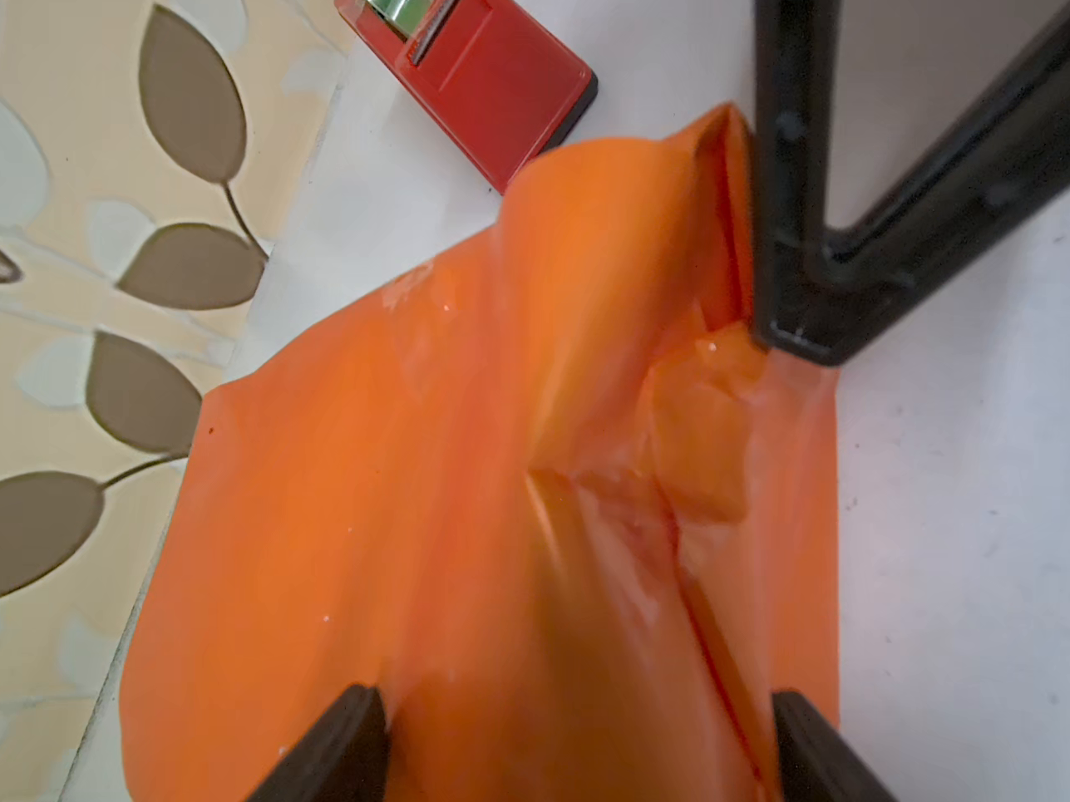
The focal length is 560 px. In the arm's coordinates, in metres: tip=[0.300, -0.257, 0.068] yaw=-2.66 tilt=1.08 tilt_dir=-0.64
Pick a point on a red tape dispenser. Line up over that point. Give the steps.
Red tape dispenser: at (495, 79)
Going straight down, the gripper lands at: (575, 731)
Gap right in the picture ≈ -0.047 m
Gap up in the picture ≈ 0.211 m
Picture right, in the arm's axes = (cos(yaw), sin(yaw)) = (cos(-2.66), sin(-2.66)) = (-0.886, -0.463)
Picture up, in the arm's axes = (-sin(yaw), cos(yaw)) = (0.463, -0.886)
Move = gap right × picture right + gap up × picture up = -0.047 × (-0.886, -0.463) + 0.211 × (0.463, -0.886) = (0.139, -0.165) m
Goal = tip + move = (0.300, -0.257) + (0.139, -0.165) = (0.439, -0.422) m
Distance to move = √(0.139² + (-0.165)²) = 0.216 m
Lined up before moving (within 0.02 m)? 0.216 ≥ 0.02, so no
